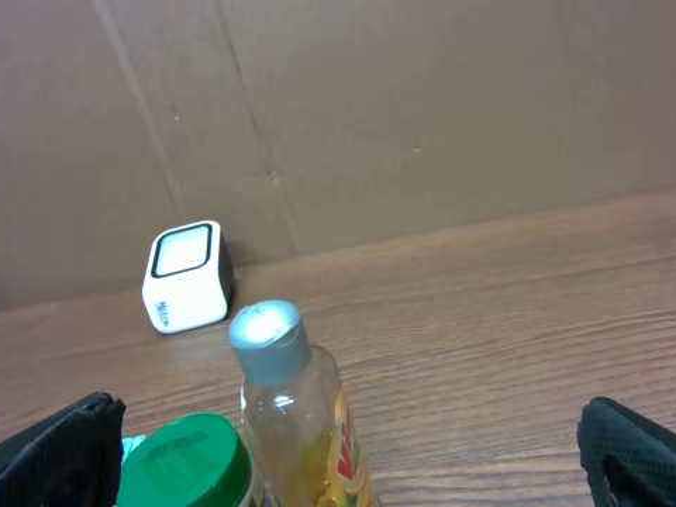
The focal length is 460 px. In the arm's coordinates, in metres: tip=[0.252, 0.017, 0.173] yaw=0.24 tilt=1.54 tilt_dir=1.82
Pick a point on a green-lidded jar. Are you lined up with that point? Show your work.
Green-lidded jar: at (189, 466)
Going straight down, the gripper lands: below the image
Error right in the image ≈ -0.117 m
Error up in the image ≈ 0.090 m
Image right, in the arm's axes = (cos(yaw), sin(yaw)) = (cos(0.24), sin(0.24)) = (0.971, 0.238)
Image up, in the arm's axes = (-sin(yaw), cos(yaw)) = (-0.238, 0.971)
Move = error right · image right + error up · image up = -0.117 · (0.971, 0.238) + 0.090 · (-0.238, 0.971) = (-0.135, 0.060) m
New position = tip + move = (0.252, 0.017) + (-0.135, 0.060) = (0.117, 0.077) m
Length of the move = √((-0.135)² + 0.060²) = 0.148 m
Lined up (within 0.02 m)? 0.148 ≥ 0.02, so no
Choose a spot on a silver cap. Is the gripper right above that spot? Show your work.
Silver cap: at (268, 333)
Going straight down, the gripper lands: below the image
Error right in the image ≈ -0.045 m
Error up in the image ≈ 0.080 m
Image right, in the arm's axes = (cos(yaw), sin(yaw)) = (cos(0.24), sin(0.24)) = (0.971, 0.238)
Image up, in the arm's axes = (-sin(yaw), cos(yaw)) = (-0.238, 0.971)
Move = error right · image right + error up · image up = -0.045 · (0.971, 0.238) + 0.080 · (-0.238, 0.971) = (-0.063, 0.067) m
New position = tip + move = (0.252, 0.017) + (-0.063, 0.067) = (0.189, 0.084) m
Length of the move = √((-0.063)² + 0.067²) = 0.092 m
Lined up (within 0.02 m)? 0.092 ≥ 0.02, so no
